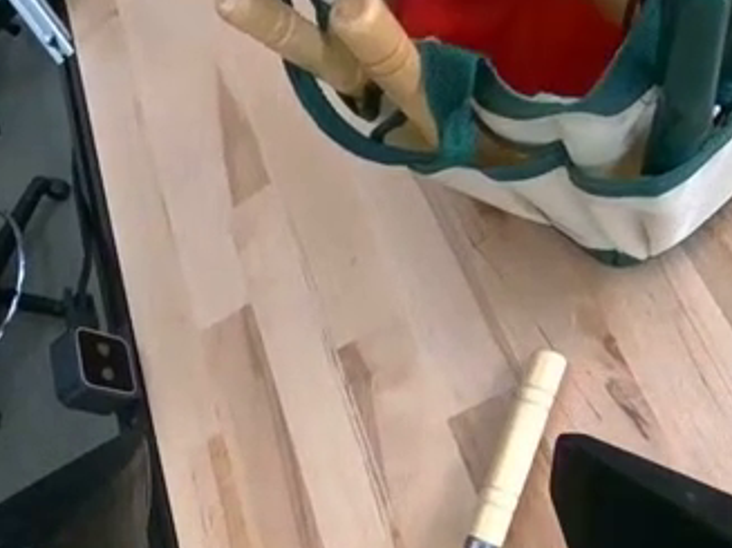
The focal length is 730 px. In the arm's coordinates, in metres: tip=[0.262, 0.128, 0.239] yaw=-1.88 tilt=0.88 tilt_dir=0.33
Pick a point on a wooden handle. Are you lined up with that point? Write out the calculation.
Wooden handle: pixel (513, 459)
Where the gripper would land if lowered straight down: (673, 531)
Error right in the picture ≈ -0.057 m
Error up in the picture ≈ 0.032 m
Picture right, in the arm's axes = (cos(yaw), sin(yaw)) = (cos(-1.88), sin(-1.88)) = (-0.304, -0.953)
Picture up, in the arm's axes = (-sin(yaw), cos(yaw)) = (0.953, -0.304)
Move = error right × picture right + error up × picture up = -0.057 × (-0.304, -0.953) + 0.032 × (0.953, -0.304) = (0.048, 0.045) m
Target = tip + move = (0.262, 0.128) + (0.048, 0.045) = (0.310, 0.173) m
Distance to move = √(0.048² + 0.045²) = 0.066 m
Lined up (within 0.02 m)? 0.066 ≥ 0.02, so no
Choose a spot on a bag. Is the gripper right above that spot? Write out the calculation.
Bag: pixel (627, 213)
Where the gripper would land if lowered straight down: (673, 531)
Error right in the picture ≈ 0.013 m (measured in the arm's xy plane; from this camera angle, the point appears left of the landing spot)
Error up in the picture ≈ 0.111 m
Picture right, in the arm's axes = (cos(yaw), sin(yaw)) = (cos(-1.88), sin(-1.88)) = (-0.304, -0.953)
Picture up, in the arm's axes = (-sin(yaw), cos(yaw)) = (0.953, -0.304)
Move = error right × picture right + error up × picture up = 0.013 × (-0.304, -0.953) + 0.111 × (0.953, -0.304) = (0.102, -0.046) m
Target = tip + move = (0.262, 0.128) + (0.102, -0.046) = (0.364, 0.082) m
Distance to move = √(0.102² + (-0.046)²) = 0.112 m
Lined up (within 0.02 m)? 0.112 ≥ 0.02, so no
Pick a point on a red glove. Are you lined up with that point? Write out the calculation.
Red glove: pixel (484, 7)
Where the gripper would land if lowered straight down: (673, 531)
Error right in the picture ≈ -0.032 m
Error up in the picture ≈ 0.226 m
Picture right, in the arm's axes = (cos(yaw), sin(yaw)) = (cos(-1.88), sin(-1.88)) = (-0.304, -0.953)
Picture up, in the arm's axes = (-sin(yaw), cos(yaw)) = (0.953, -0.304)
Move = error right × picture right + error up × picture up = -0.032 × (-0.304, -0.953) + 0.226 × (0.953, -0.304) = (0.225, -0.038) m
Target = tip + move = (0.262, 0.128) + (0.225, -0.038) = (0.487, 0.090) m
Distance to move = √(0.225² + (-0.038)²) = 0.228 m
Lined up (within 0.02 m)? 0.228 ≥ 0.02, so no
